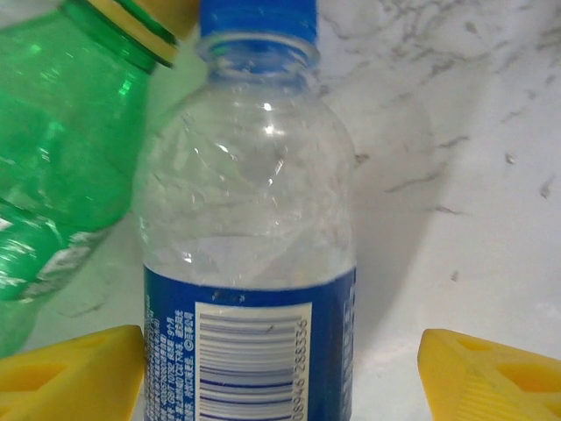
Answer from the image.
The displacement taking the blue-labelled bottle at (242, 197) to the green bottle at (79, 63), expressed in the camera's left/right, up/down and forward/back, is 4 cm to the left, 3 cm up and 1 cm forward.
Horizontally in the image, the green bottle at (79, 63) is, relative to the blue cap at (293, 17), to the left.
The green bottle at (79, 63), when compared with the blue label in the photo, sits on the left.
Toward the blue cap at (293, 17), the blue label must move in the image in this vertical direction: up.
